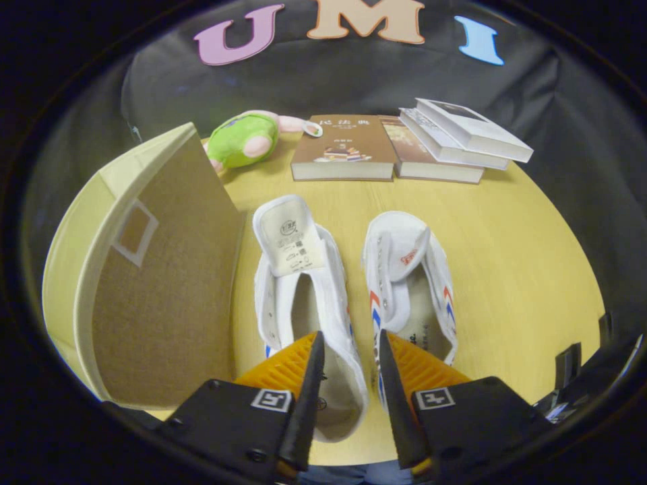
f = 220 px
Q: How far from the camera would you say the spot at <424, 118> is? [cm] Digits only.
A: 38.7
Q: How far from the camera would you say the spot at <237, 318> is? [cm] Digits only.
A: 21.6
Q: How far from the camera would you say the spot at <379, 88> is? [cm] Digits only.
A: 52.5
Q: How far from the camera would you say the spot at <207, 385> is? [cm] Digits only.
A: 6.6
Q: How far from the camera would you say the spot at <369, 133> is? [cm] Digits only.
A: 39.6
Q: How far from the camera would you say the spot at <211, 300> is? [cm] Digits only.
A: 18.8
